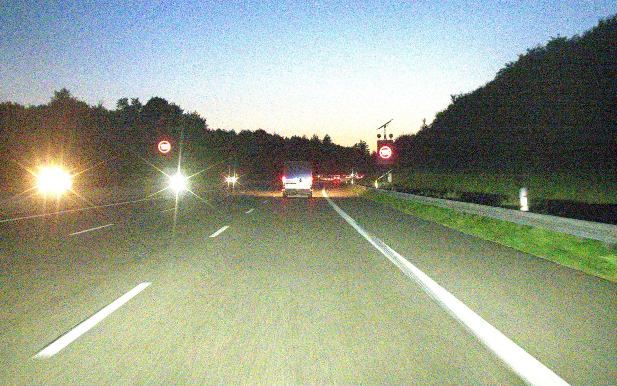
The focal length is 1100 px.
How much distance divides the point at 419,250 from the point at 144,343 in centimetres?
1307

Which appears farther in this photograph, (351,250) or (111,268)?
(351,250)

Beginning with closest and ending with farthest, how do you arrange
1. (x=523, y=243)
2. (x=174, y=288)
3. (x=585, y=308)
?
(x=585, y=308) < (x=174, y=288) < (x=523, y=243)

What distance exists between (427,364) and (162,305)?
4533mm

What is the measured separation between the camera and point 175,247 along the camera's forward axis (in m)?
22.5

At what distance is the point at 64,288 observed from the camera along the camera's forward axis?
1449 cm

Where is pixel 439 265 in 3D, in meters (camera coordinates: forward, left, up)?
(18.91, -2.29, -1.30)

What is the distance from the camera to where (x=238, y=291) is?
47.0ft

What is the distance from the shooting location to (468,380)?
8.26m

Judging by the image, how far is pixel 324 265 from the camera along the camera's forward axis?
1831 centimetres

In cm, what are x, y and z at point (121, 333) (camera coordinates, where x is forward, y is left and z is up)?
(1047, 175, -136)

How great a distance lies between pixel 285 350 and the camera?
956 cm

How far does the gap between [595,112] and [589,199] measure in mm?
20772

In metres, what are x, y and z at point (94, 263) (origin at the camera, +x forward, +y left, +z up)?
(18.13, 3.48, -1.22)

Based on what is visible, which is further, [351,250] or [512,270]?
[351,250]

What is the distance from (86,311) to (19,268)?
5830 millimetres

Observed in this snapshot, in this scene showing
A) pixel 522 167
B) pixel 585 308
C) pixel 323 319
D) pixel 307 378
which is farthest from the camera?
pixel 522 167

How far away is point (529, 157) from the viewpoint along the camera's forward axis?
5590 centimetres

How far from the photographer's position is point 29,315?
465 inches

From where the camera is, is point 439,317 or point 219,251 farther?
point 219,251

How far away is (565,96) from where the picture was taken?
7242 centimetres

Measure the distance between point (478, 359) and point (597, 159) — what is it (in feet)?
108

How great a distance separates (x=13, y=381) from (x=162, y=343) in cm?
211
